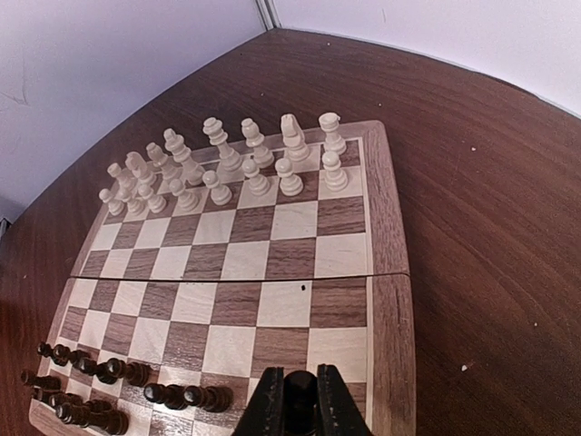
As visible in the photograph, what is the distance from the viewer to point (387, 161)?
21.5 centimetres

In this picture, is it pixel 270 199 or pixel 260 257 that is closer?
pixel 260 257

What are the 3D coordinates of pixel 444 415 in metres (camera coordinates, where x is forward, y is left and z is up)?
(0.128, -0.080, -0.108)

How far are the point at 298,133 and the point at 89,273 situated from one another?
0.216 m

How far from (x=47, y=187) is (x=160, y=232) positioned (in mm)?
406

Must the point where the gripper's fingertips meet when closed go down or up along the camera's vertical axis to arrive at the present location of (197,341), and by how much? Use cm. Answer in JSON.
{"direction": "down", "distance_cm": 2.1}

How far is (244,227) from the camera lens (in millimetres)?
212

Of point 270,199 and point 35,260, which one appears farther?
point 35,260

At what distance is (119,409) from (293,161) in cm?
22.2

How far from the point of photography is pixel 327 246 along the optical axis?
18.6 cm

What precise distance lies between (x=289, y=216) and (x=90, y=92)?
19.68 inches

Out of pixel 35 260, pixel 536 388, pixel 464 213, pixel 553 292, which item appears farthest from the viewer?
pixel 35 260

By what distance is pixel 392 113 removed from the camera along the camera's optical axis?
286 mm

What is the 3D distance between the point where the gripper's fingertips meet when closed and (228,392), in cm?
7.7

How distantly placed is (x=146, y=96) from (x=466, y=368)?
625 mm

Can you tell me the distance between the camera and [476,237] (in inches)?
7.31

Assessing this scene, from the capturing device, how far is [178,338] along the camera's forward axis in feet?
0.565

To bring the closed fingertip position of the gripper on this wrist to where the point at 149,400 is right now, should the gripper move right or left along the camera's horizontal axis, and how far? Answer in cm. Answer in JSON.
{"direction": "left", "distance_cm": 7.6}

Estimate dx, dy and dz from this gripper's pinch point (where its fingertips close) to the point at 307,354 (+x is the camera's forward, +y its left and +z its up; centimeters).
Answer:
(5.6, -0.5, -1.7)

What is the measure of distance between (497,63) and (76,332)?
0.521 meters

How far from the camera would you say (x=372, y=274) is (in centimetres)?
16.6

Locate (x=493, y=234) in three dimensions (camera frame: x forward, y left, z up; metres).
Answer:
(0.182, -0.137, -0.013)

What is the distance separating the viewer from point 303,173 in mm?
229

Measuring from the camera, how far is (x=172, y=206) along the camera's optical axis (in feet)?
0.819

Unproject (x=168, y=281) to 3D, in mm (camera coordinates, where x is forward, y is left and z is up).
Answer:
(201, 89, -46)

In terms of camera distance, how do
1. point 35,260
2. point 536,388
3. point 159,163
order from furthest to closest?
point 35,260 > point 159,163 > point 536,388
